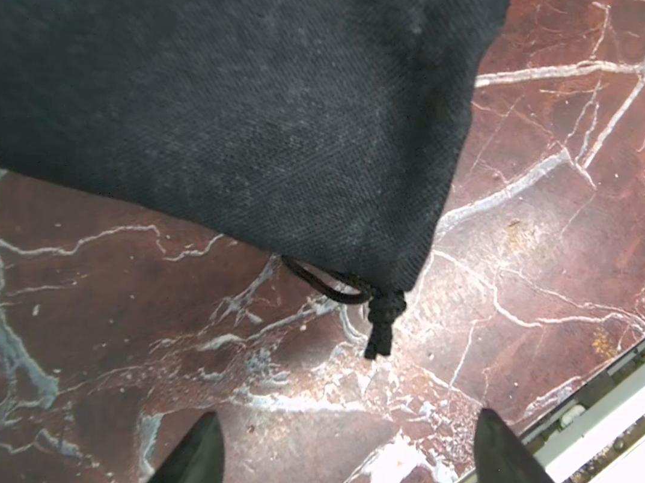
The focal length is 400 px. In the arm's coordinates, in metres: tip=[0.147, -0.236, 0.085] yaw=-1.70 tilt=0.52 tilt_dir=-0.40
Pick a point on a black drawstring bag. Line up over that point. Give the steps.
Black drawstring bag: at (190, 27)
Going straight down, the gripper lands at: (321, 331)
Error right in the picture ≈ -0.043 m
Error up in the picture ≈ 0.099 m
Picture right, in the arm's axes = (cos(yaw), sin(yaw)) = (cos(-1.70), sin(-1.70)) = (-0.129, -0.992)
Picture up, in the arm's axes = (-sin(yaw), cos(yaw)) = (0.992, -0.129)
Move = error right × picture right + error up × picture up = -0.043 × (-0.129, -0.992) + 0.099 × (0.992, -0.129) = (0.104, 0.030) m
Goal = tip + move = (0.147, -0.236) + (0.104, 0.030) = (0.251, -0.206) m
Distance to move = √(0.104² + 0.030²) = 0.108 m
Already lined up (within 0.02 m)? 0.108 ≥ 0.02, so no
